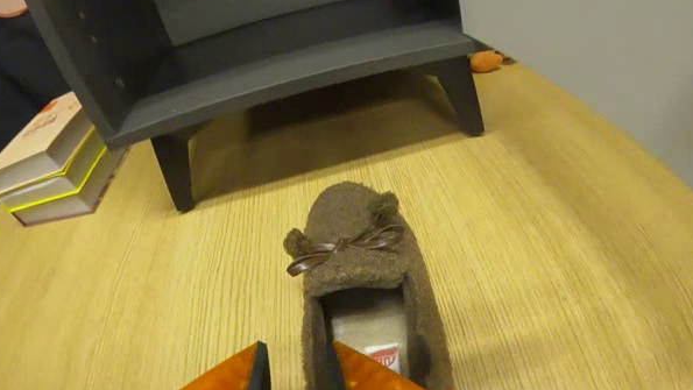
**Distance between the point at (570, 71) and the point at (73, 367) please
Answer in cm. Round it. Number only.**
44

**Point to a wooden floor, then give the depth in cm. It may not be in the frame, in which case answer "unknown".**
(584, 247), 25 centimetres

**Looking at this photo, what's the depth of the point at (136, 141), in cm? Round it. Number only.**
28

